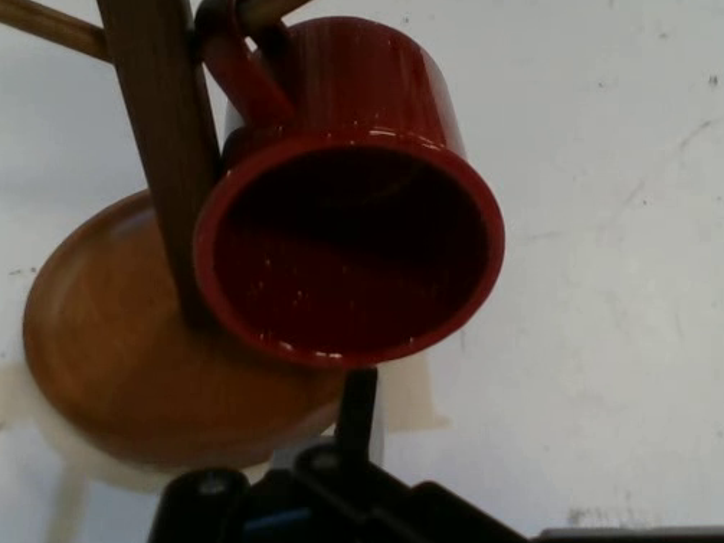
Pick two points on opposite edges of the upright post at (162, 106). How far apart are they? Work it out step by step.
Physical size: about 2.5 cm
Edges: (128, 115), (206, 95)
Size in pixels = sqrt((206 - 128)^2 + (115 - 95)^2) = 81 px
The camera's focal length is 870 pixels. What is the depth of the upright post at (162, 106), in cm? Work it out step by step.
Depth = focal length * physical size / size in pixels = 870 * 2.5 / 81 = 26.9 cm
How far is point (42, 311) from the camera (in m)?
0.353
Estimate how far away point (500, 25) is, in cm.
53.8
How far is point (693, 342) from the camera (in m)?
0.367
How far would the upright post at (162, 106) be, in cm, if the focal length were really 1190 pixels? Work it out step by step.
Depth = focal length * physical size / size in pixels = 1190 * 2.5 / 81 = 36.7 cm
